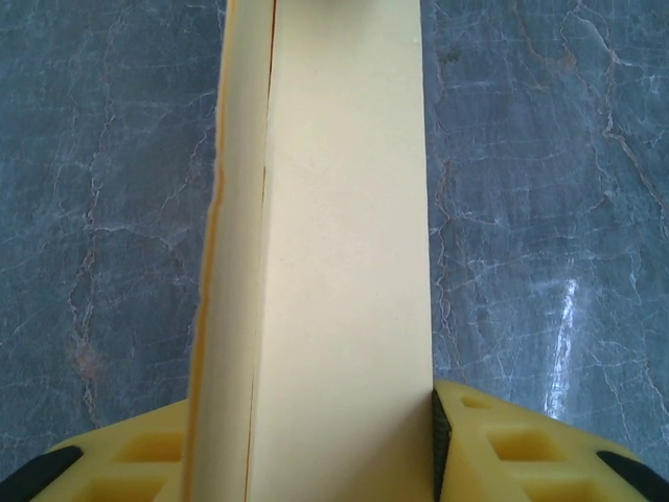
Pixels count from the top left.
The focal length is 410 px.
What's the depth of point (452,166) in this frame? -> About 20.7 cm
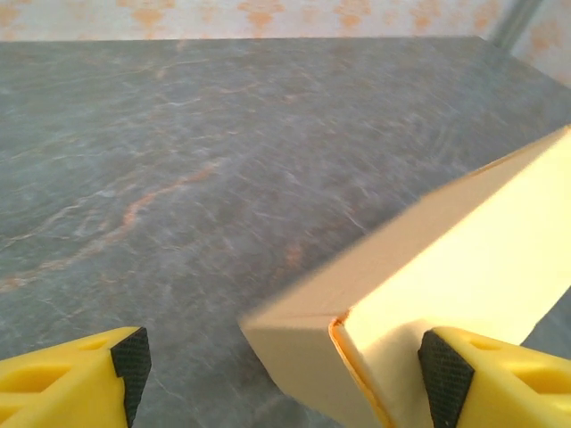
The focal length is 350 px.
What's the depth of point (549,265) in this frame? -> About 11.9 cm
